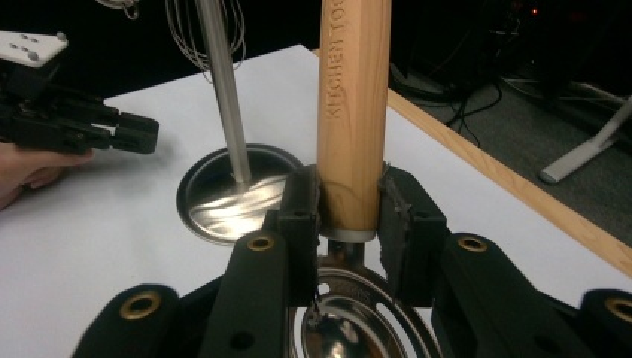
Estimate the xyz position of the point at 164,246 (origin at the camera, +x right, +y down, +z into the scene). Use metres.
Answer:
(-0.146, 0.066, 0.313)

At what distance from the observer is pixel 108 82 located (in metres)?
1.126

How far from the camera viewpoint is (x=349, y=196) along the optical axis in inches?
3.79

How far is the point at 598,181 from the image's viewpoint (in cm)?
127.3

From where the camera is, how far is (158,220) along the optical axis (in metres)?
0.334

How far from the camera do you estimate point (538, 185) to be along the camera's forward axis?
1247mm

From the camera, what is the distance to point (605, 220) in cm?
114.5

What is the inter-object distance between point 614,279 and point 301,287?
0.368 m

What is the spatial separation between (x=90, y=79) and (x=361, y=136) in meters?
1.306

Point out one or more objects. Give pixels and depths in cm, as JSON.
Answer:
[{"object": "floor", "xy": [479, 97], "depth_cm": 165.7}]

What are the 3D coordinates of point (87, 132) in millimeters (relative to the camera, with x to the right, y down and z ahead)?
(-217, -44, 306)

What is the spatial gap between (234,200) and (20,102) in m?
0.207

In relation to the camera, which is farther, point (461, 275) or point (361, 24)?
point (361, 24)

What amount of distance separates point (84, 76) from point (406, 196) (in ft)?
4.334

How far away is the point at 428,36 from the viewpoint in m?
1.494

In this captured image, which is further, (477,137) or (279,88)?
(477,137)

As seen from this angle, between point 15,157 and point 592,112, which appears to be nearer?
point 15,157

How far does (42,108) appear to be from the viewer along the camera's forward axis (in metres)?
0.294
